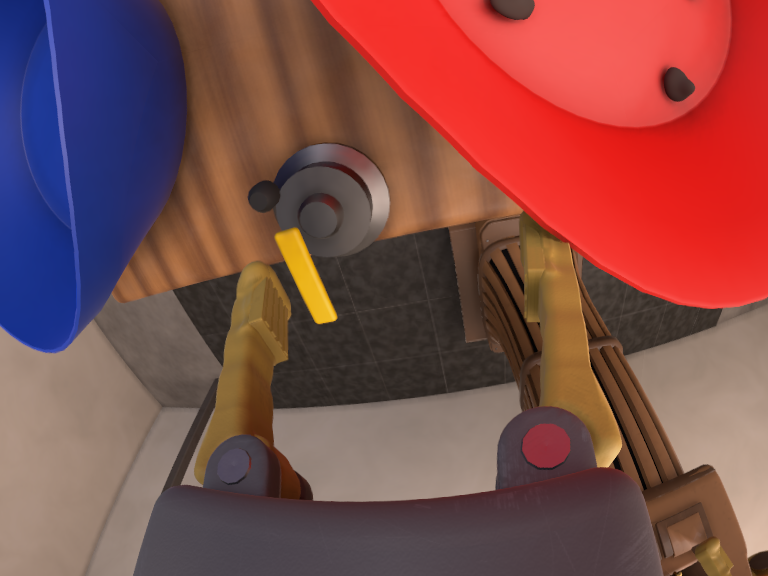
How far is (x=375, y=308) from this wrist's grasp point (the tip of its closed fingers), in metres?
1.225

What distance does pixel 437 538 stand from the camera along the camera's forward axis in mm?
34

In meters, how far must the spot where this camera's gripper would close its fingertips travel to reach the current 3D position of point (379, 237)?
0.159

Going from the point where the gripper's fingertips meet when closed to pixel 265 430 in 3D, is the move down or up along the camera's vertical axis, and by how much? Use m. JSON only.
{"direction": "down", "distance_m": 0.052}

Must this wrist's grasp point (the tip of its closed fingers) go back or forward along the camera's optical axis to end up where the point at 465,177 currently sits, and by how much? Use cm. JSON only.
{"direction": "forward", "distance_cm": 11.7}

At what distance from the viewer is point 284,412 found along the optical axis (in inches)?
69.99

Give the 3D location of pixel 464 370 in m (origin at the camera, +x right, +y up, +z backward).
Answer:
(0.383, -0.393, -1.531)

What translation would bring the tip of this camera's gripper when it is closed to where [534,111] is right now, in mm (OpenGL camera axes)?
(83, 91, -28)

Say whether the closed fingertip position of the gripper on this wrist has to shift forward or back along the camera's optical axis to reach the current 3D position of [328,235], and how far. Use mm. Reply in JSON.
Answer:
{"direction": "forward", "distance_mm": 106}

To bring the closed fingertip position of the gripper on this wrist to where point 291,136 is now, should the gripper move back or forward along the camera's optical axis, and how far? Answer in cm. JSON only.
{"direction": "forward", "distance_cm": 10.6}

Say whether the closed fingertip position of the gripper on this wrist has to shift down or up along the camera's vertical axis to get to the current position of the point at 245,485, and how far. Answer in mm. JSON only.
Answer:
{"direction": "down", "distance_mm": 53}

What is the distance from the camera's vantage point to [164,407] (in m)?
2.010

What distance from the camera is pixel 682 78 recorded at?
155mm

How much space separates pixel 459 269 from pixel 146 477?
216.6 cm

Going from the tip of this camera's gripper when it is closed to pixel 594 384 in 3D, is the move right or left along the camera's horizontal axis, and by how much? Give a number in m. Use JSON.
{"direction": "right", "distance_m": 0.039}

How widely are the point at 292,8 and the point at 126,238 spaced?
20.4cm

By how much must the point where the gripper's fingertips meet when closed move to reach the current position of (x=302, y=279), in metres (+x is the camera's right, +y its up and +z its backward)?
(-0.054, -0.007, -0.063)

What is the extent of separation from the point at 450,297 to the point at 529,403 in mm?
679

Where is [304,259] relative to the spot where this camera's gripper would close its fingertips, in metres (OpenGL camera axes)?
(-0.051, 0.005, -0.055)

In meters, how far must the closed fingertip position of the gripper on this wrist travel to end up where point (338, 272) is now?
1.152
